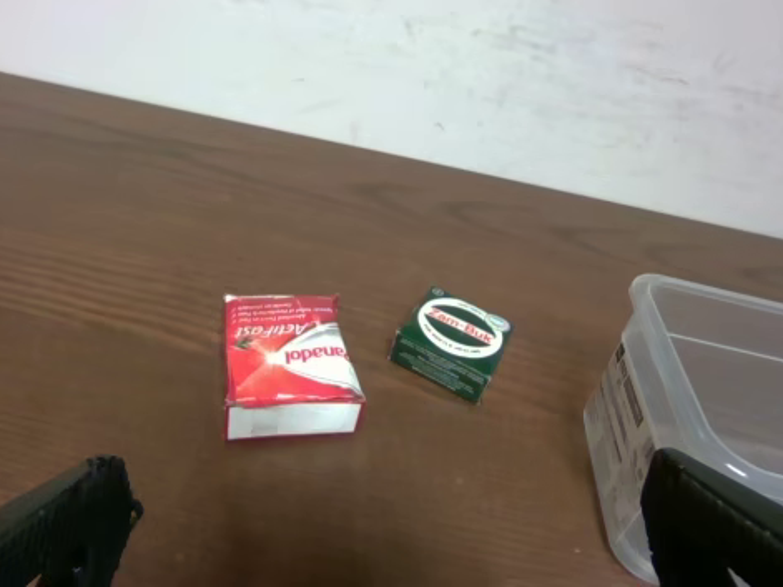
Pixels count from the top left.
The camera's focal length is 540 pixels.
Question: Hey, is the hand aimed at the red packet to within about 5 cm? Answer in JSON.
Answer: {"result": false}

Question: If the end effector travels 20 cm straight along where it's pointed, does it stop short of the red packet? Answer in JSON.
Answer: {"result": false}

